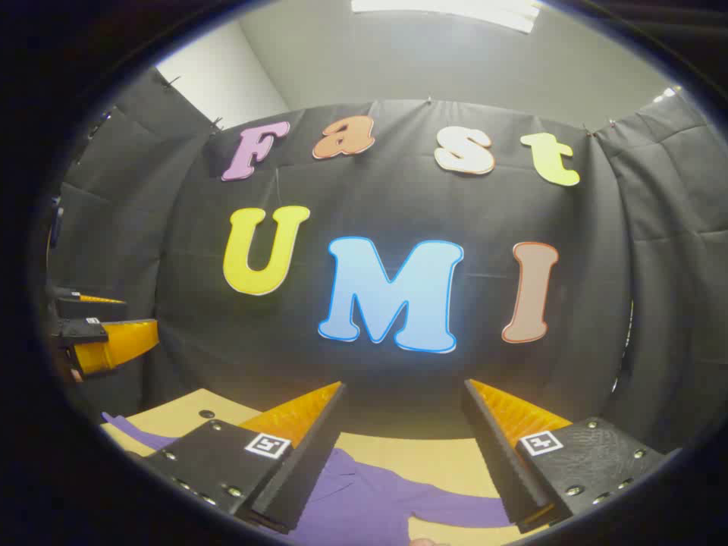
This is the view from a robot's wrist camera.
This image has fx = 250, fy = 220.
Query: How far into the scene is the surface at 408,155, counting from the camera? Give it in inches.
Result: 28.6 inches
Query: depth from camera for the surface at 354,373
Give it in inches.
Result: 24.4 inches
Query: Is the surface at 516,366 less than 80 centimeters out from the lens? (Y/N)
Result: Y
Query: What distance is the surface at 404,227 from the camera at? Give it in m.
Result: 0.658 meters
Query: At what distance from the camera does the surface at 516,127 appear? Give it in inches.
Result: 26.3 inches
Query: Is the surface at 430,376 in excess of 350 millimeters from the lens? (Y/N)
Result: Y
